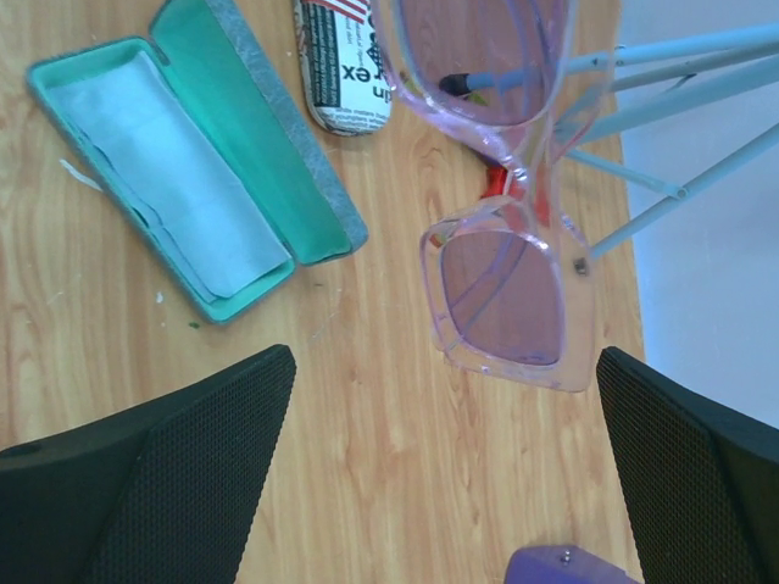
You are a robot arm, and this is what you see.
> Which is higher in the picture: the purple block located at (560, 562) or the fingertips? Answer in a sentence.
The fingertips are higher in the picture.
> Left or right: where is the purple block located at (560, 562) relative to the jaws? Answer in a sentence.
To grasp the purple block located at (560, 562), the jaws have to slide right.
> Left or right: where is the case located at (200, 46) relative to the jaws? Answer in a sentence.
To grasp the case located at (200, 46), the jaws have to slide left.
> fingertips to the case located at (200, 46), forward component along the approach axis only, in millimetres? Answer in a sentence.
Measured along the approach axis, the fingertips are short of the case located at (200, 46) by 196 millimetres.
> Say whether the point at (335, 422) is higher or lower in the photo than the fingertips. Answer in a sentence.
The point at (335, 422) is lower in the photo.
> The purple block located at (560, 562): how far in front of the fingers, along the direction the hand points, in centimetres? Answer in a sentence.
Projected onto the approach axis, the distance from the fingertips to the purple block located at (560, 562) comes to 3.8 centimetres.
